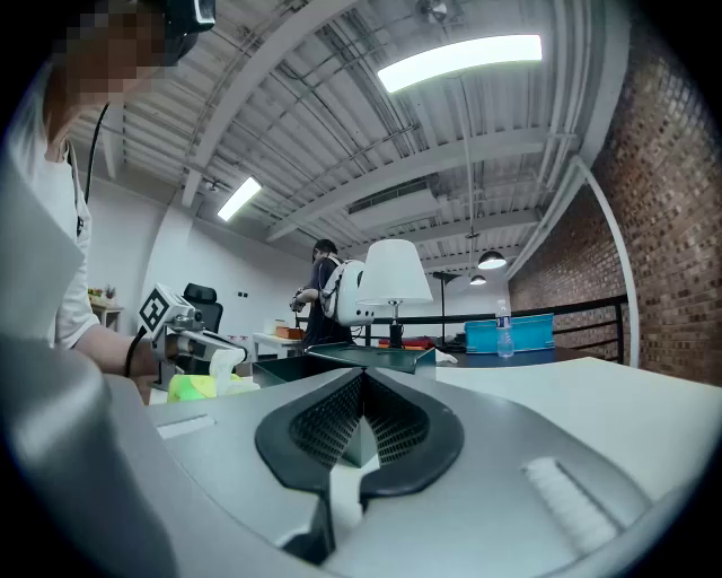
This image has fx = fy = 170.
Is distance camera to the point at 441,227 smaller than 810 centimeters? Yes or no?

yes

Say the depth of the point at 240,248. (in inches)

124.8 inches

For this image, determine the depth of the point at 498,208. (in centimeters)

267.9 centimeters

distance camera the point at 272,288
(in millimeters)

3688 millimeters

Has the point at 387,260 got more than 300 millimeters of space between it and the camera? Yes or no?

yes

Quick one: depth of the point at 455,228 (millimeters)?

3295 millimeters

